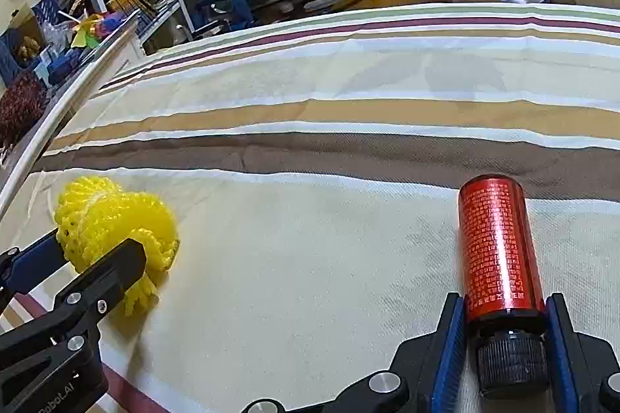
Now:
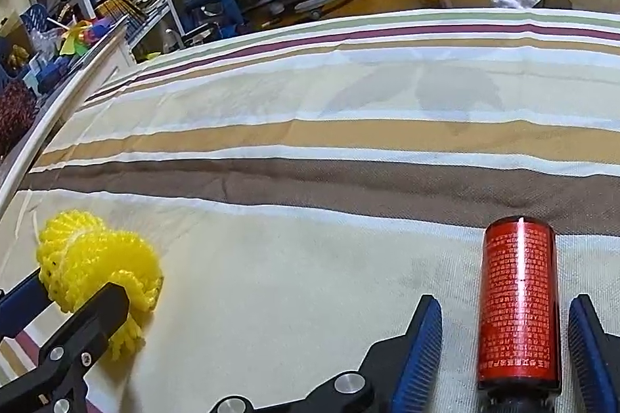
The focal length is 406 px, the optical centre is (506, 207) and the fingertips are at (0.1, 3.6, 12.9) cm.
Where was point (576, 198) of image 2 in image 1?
[572, 167]
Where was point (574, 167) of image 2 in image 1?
[570, 141]
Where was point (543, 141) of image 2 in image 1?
[542, 118]
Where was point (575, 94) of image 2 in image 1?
[574, 78]
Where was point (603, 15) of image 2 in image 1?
[603, 10]
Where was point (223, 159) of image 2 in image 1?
[242, 135]
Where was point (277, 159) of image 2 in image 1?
[294, 133]
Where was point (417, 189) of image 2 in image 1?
[425, 158]
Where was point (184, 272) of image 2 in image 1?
[200, 239]
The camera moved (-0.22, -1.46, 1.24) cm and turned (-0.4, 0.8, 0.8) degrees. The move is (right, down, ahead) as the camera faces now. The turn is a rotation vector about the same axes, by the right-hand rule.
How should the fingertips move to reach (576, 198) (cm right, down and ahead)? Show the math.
Match in image 1: (572, 167)
Lens distortion: small
Without the rotation = (572, 167) rotated by (0.4, -0.8, -0.8) degrees = (566, 163)
Parallax in y = 163 - 198 = -35 px
Pixels from centre = 163 - 207 = -44 px
Depth = (focal length × move down - pixels from centre × move ahead) / parallax = (406 × (-1.46) - (-44) × 1.24) / (-35) = (-592.76 - (-54.56)) / (-35) = -538.2 / (-35) = 15.4 cm
Right of the camera = (x - centre x) × depth / focal length = (576 - 506) × 15.4 / 406 = 2.7 cm
Down from the camera = (y - centre y) × depth / focal length = (198 - 207) × 15.4 / 406 = -0.3 cm
Offset = (right, down, depth) - fingertips = (2.7, -0.3, 15.4) - (0.1, 3.6, 12.9) = (2.6, -3.9, 2.5) cm
If I closed now, would that point be between the fingertips? no
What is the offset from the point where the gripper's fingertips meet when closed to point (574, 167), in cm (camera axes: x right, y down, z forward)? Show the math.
Match in image 1: (570, 141)
Lens distortion: small
Without the rotation = (570, 141) rotated by (0.4, -0.8, -0.8) degrees = (563, 137)
Parallax in y = 137 - 167 = -30 px
Pixels from centre = 137 - 207 = -70 px
Depth = (focal length × move down - pixels from centre × move ahead) / parallax = (406 × (-1.46) - (-70) × 1.24) / (-30) = (-592.76 - (-86.8)) / (-30) = -505.96 / (-30) = 16.9 cm
Right of the camera = (x - centre x) × depth / focal length = (574 - 506) × 16.9 / 406 = 2.8 cm
Down from the camera = (y - centre y) × depth / focal length = (167 - 207) × 16.9 / 406 = -1.7 cm
Offset = (right, down, depth) - fingertips = (2.8, -1.7, 16.9) - (0.1, 3.6, 12.9) = (2.7, -5.3, 4.0) cm
If I closed now, would that point be between the fingertips? no
